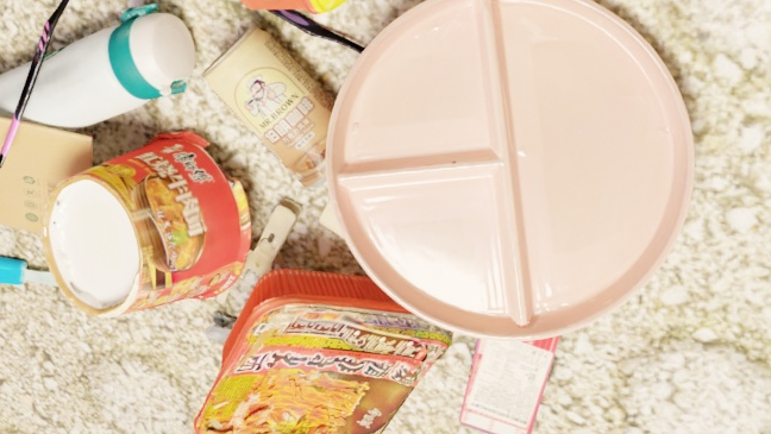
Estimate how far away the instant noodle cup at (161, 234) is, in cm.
83.8
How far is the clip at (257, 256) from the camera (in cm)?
88.8
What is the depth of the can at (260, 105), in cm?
78.5
